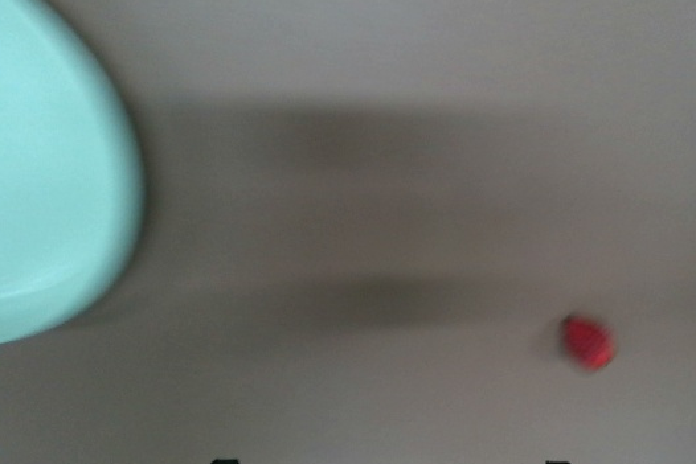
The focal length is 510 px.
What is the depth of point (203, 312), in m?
0.304
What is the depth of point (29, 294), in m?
0.268
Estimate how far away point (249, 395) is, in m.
0.332
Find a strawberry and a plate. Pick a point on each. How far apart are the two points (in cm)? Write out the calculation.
Strawberry: at (588, 343), depth ≈ 33.8 cm
Plate: at (57, 206), depth ≈ 25.7 cm
Offset across the image ≈ 30.4 cm
Depth offset = 33.8 - 25.7 = 8.1 cm
Distance = √(offset across the image² + depth offset²) = √(30.4² + 8.1²) = 31.5 cm
